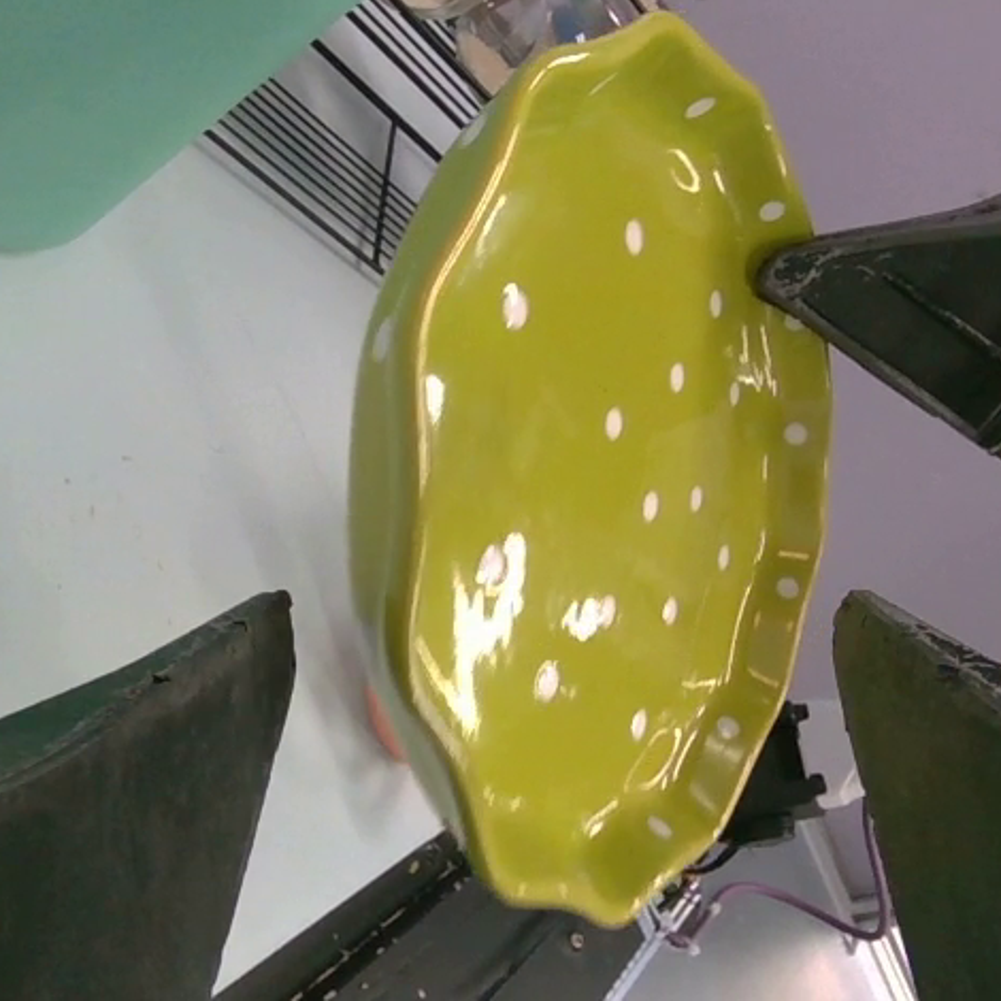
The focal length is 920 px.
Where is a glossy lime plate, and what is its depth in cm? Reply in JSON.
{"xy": [593, 431], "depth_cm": 20.2}
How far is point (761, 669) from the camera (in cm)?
26.9
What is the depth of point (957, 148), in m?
0.79
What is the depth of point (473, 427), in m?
0.17
